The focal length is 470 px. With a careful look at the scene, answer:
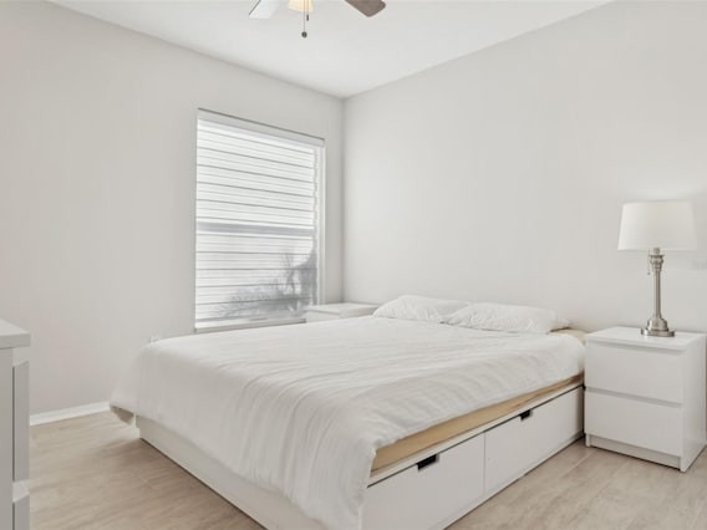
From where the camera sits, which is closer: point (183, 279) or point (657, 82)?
point (657, 82)

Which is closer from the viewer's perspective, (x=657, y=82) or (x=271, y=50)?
(x=657, y=82)

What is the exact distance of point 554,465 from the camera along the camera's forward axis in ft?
8.01

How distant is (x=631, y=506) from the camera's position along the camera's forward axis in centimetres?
205

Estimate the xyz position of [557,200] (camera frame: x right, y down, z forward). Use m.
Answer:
(1.46, -0.46, 3.40)

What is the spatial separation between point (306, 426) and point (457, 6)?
2856 millimetres

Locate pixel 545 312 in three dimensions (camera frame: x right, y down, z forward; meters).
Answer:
(1.27, 0.32, 3.12)

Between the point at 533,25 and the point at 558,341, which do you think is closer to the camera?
the point at 558,341

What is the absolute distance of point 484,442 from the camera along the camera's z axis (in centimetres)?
205

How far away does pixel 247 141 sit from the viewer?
4.16 meters

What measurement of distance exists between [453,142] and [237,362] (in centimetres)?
278

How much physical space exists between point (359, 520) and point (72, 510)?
1295mm

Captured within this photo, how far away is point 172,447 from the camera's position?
7.80 feet

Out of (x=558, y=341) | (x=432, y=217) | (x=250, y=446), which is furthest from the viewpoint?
(x=432, y=217)

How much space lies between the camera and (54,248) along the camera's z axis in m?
3.03

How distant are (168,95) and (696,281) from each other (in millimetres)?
3815

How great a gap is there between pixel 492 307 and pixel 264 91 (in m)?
2.74

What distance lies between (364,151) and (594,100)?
2158 mm

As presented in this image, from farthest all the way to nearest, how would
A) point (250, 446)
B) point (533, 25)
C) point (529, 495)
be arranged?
point (533, 25), point (529, 495), point (250, 446)

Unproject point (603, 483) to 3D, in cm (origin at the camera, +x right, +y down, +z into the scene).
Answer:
(118, 104, 226)

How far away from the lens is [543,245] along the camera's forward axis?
11.4 ft

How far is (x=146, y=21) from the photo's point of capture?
3266 mm

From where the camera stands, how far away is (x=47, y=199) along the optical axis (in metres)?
3.01
